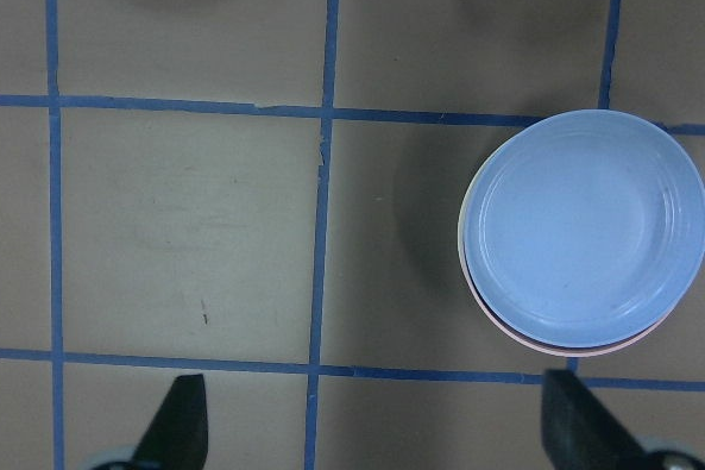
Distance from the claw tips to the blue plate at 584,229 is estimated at 0.397 m.
